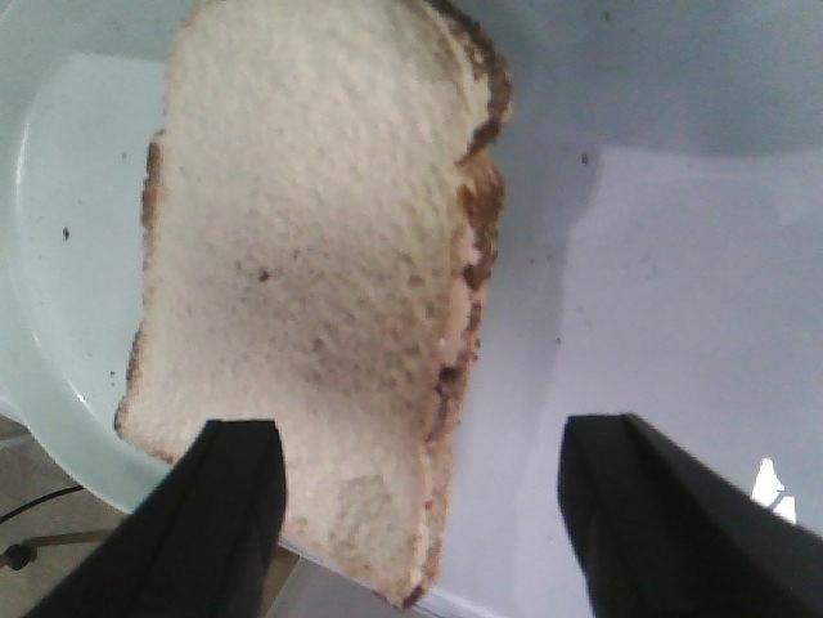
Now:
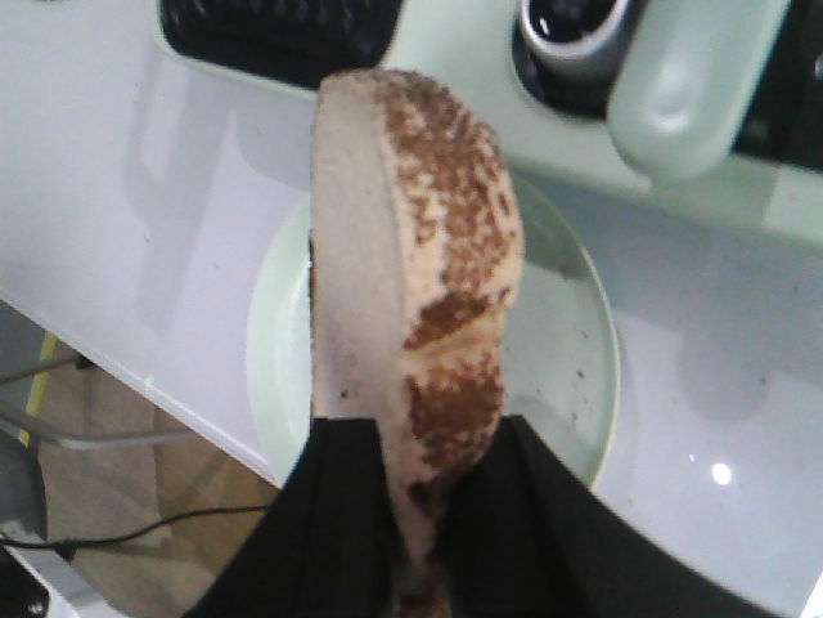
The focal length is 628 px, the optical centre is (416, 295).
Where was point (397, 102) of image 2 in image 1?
moved
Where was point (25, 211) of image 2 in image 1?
out of view
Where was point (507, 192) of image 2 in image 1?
moved
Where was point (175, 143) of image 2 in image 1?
out of view
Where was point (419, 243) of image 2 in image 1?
moved
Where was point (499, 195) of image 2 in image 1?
moved
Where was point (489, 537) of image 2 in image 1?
on the gripper
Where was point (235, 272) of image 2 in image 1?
out of view
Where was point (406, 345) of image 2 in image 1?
moved
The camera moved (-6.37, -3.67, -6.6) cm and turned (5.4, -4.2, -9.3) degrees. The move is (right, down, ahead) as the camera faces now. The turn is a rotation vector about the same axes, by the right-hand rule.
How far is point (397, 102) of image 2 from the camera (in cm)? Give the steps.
Same point in image 1: it moved, so can't triangulate
Depth by eye ≈ 9.2 cm
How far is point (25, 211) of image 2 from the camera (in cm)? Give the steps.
Same point in image 1: out of view, so can't triangulate
Depth by eye ≈ 44.0 cm
